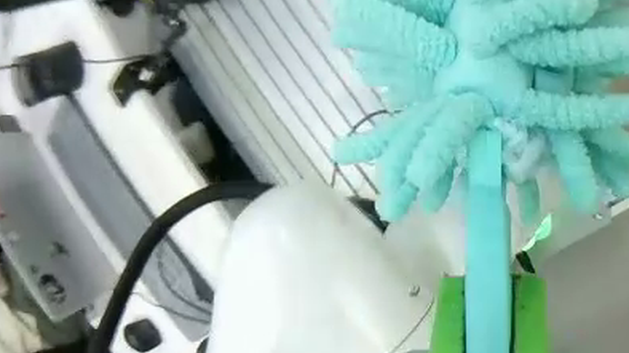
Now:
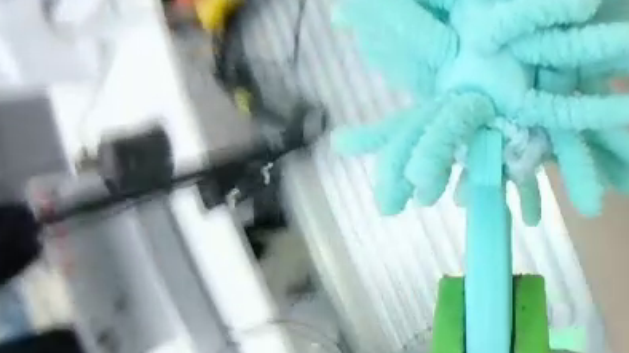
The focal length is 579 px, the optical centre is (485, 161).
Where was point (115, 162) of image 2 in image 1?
[29, 82]
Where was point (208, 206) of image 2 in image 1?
[123, 99]
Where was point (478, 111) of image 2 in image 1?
moved
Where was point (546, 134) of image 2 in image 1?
moved
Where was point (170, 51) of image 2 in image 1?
out of view
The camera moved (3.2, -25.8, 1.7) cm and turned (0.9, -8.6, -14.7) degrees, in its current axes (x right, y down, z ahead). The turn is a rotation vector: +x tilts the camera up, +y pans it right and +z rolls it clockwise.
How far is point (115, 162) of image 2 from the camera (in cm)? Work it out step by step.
Match in image 1: (29, 82)
Lens distortion: too large to triangulate
Depth by eye ≈ 73.5 cm
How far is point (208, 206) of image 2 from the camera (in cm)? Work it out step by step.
Match in image 1: (123, 99)
Lens distortion: too large to triangulate
Depth by eye ≈ 76.3 cm
